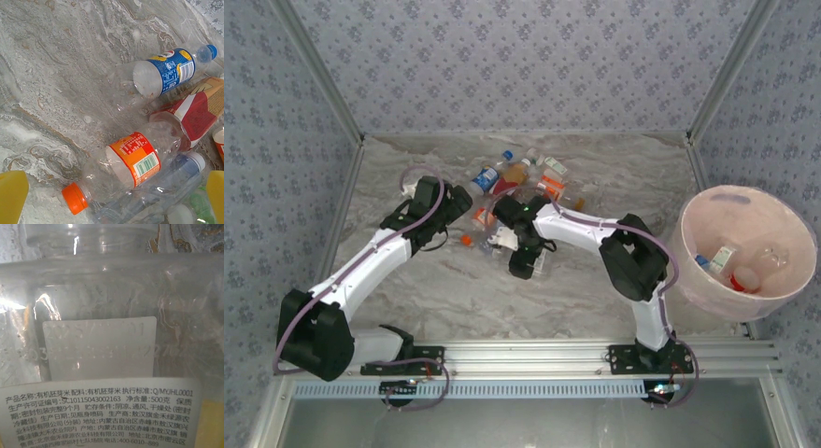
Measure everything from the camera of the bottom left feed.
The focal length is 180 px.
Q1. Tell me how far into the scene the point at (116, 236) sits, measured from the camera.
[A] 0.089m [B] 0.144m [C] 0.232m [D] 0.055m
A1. A

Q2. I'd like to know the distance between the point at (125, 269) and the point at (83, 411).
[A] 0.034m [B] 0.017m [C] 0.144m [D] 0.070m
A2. D

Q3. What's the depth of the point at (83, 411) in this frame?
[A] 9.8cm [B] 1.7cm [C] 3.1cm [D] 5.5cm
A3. D

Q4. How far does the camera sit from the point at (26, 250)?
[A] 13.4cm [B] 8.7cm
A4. B

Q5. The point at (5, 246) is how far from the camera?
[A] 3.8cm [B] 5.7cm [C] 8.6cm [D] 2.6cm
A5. C

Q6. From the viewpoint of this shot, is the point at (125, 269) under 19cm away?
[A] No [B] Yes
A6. B

